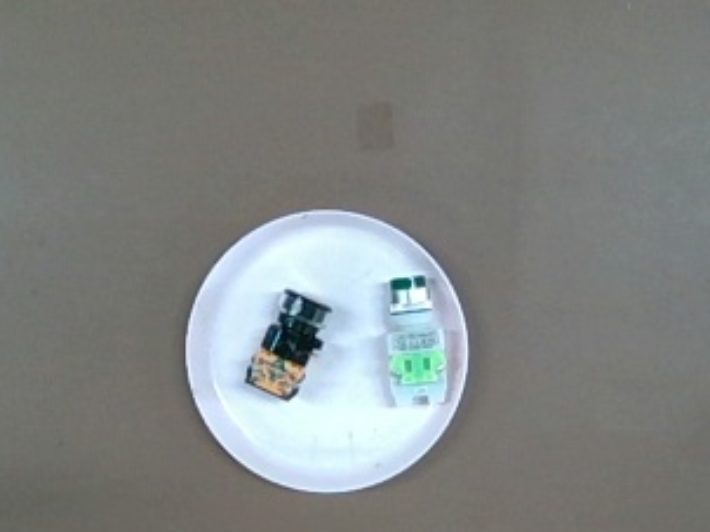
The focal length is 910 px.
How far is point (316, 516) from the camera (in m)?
0.62
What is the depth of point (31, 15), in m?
0.59
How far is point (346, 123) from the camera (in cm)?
59.6
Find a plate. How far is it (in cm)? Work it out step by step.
Position in the image: (327, 441)
Edges: (186, 350), (466, 350)
Size in pixels = 466 − 186 = 280 px
Real size ≈ 18.4 cm
Distance from the camera = focal length × real size ÷ size in pixels = 910 × 18.4 ÷ 280 = 59.8 cm
